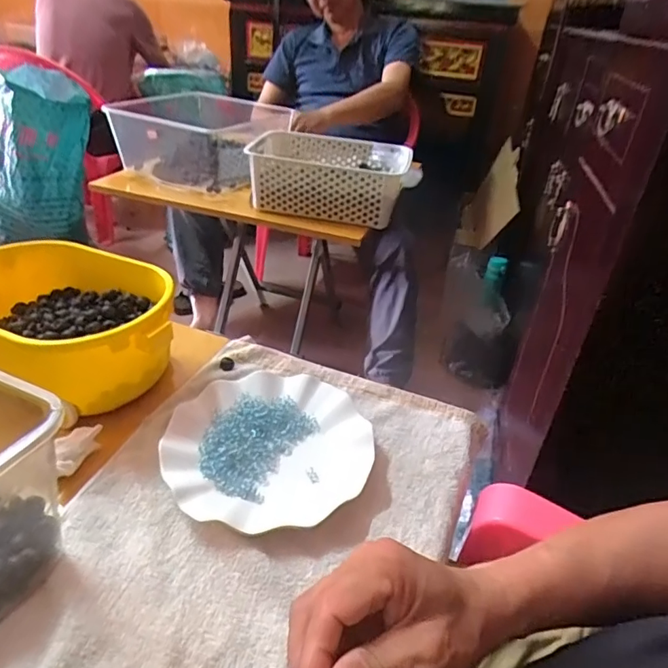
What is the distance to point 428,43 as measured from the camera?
5.308ft

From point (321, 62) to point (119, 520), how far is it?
143.2 centimetres

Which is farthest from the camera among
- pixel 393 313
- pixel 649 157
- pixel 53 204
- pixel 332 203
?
pixel 53 204

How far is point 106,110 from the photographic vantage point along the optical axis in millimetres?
1001

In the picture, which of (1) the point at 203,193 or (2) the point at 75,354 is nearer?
(2) the point at 75,354

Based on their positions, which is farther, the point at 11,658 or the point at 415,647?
the point at 11,658

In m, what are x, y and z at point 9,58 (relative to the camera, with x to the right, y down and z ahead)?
(-0.949, -0.804, 1.482)

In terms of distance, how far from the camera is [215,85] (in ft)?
5.628

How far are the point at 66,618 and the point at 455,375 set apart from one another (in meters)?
1.206

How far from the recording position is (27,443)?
0.933ft

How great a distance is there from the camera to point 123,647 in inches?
12.87

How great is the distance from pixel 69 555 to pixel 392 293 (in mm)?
997

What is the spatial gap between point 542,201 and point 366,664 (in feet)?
4.405

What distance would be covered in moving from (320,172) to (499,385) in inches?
32.14

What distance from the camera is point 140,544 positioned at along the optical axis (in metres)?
0.384

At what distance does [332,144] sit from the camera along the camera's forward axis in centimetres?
105.7

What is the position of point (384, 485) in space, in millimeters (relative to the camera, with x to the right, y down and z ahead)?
(43, 129, 434)

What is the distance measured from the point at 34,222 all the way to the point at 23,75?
17.40 inches

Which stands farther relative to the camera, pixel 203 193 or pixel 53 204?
pixel 53 204

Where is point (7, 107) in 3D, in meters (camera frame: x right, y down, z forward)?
(-0.855, -0.593, 1.329)

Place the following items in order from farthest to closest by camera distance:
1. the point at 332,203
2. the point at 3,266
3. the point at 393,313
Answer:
the point at 393,313 > the point at 332,203 > the point at 3,266

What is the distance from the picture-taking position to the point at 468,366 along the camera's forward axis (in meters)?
1.417

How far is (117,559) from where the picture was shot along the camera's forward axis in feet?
1.229
